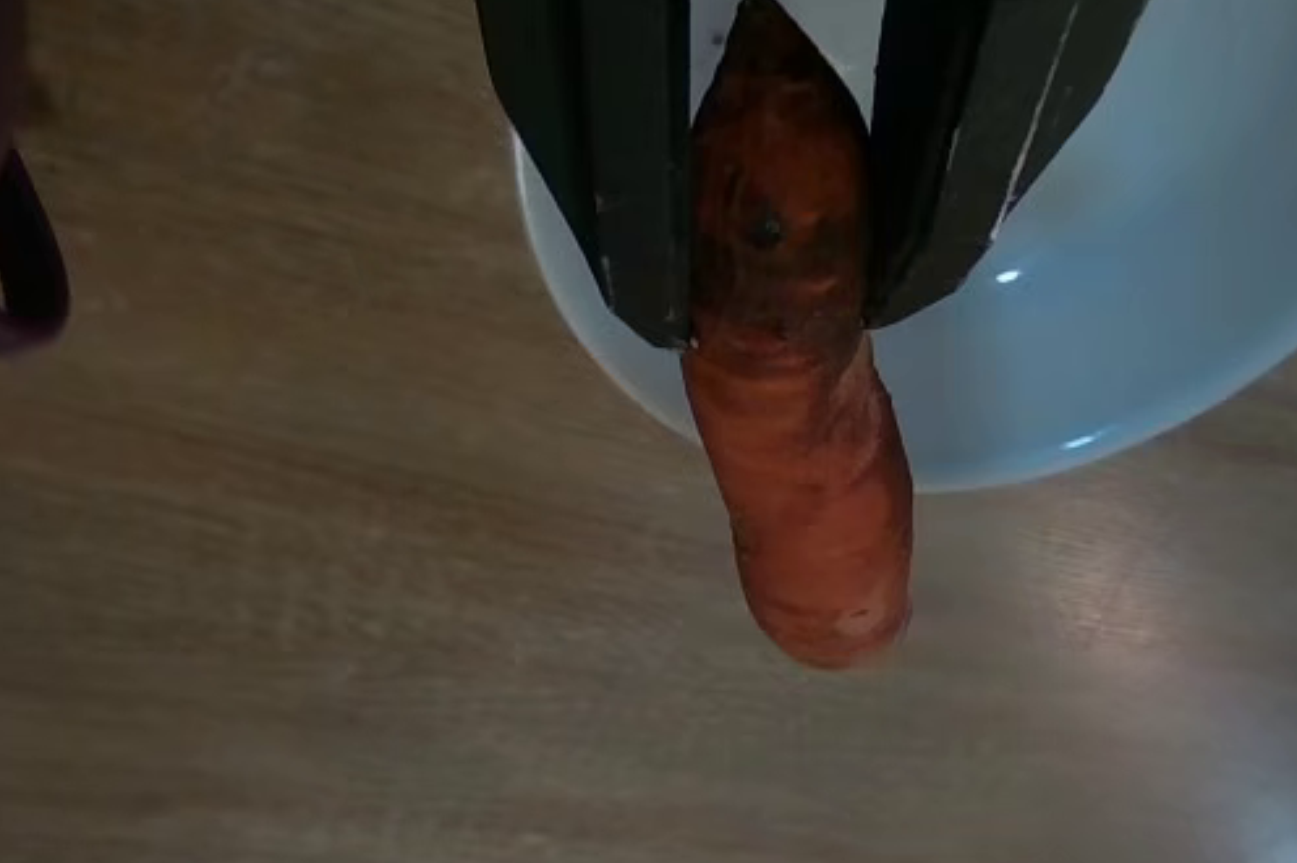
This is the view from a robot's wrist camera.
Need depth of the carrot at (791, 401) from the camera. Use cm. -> approximately 11.0 centimetres
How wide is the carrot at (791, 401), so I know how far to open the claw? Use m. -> approximately 0.017 metres
